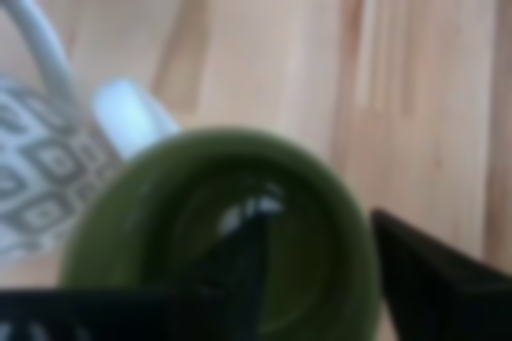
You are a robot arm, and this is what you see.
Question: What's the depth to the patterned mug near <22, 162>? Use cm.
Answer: 9.8

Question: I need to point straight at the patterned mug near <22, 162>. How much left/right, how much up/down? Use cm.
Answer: left by 9.8 and up by 2.4

